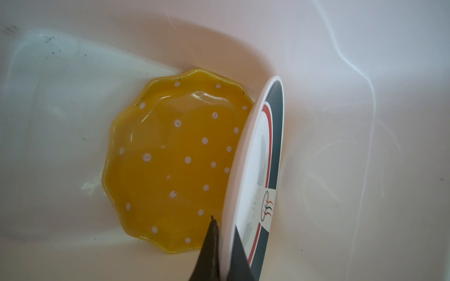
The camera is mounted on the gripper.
[request] What distance separates the tilted green-rimmed plate at <272, 136> from the camera? Tell me briefly.
[reply] The distance from the camera to the tilted green-rimmed plate at <272, 136> is 15.4 cm.
[request] What's the depth of the yellow dotted plate at <170, 158> in this frame? Tell me briefly.
[reply] The range from the camera to the yellow dotted plate at <170, 158> is 17.6 cm.
[request] Given 20 cm, is the surface at <378, 121> nearer the camera than that?
[reply] Yes.
[request] Can you tell how far the surface at <211, 249> is from the camera? Tell me briefly.
[reply] The camera is separated from the surface at <211, 249> by 6.9 cm.
